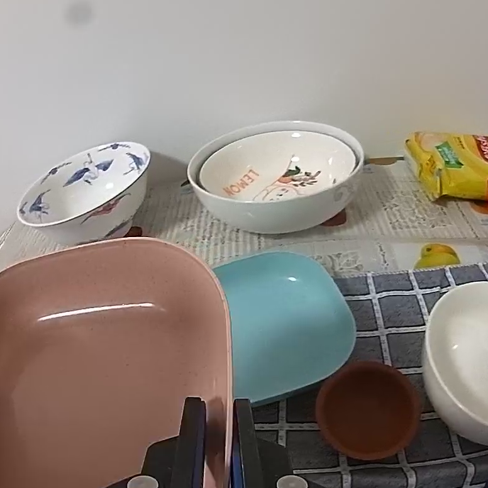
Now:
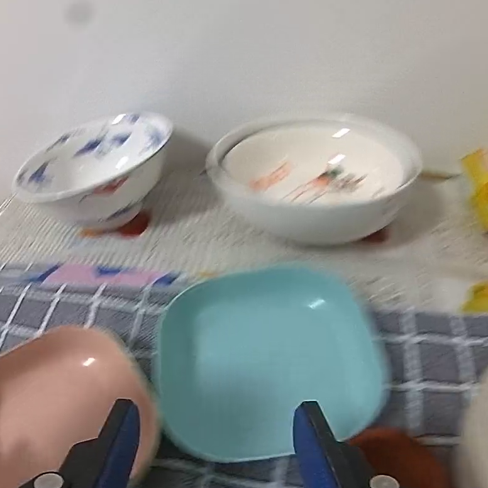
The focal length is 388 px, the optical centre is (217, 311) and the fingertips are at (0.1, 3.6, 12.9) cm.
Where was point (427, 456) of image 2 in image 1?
[399, 384]
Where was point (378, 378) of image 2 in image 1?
[349, 331]
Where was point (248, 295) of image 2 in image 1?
[234, 282]
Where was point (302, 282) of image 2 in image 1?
[276, 265]
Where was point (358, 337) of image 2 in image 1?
[329, 302]
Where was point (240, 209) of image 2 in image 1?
[218, 213]
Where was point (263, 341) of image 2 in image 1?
[251, 317]
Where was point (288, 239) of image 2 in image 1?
[261, 233]
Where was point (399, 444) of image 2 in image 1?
[372, 376]
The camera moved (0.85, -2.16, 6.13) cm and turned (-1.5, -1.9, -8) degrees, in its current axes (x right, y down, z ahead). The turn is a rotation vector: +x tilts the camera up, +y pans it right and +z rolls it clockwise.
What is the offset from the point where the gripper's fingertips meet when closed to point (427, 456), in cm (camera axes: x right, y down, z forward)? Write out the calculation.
Same point in image 1: (399, 384)
Lens distortion: too large to triangulate
Depth by eye ≈ 18.1 cm
Right of the camera ≈ 11.7 cm
Down from the camera ≈ 8.0 cm
From the fingertips = (right, down, depth) − fingertips = (11.7, 8.0, 18.1) − (0.1, 3.6, 12.9) = (11.6, 4.4, 5.2) cm
Is that point where the fingertips would close? no
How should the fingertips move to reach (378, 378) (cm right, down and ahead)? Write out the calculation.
Same point in image 1: (349, 331)
Lens distortion: too large to triangulate
Depth by eye ≈ 21.9 cm
Right of the camera ≈ 9.8 cm
Down from the camera ≈ 4.1 cm
From the fingertips = (right, down, depth) − fingertips = (9.8, 4.1, 21.9) − (0.1, 3.6, 12.9) = (9.7, 0.5, 9.0) cm
Is that point where the fingertips would close? no
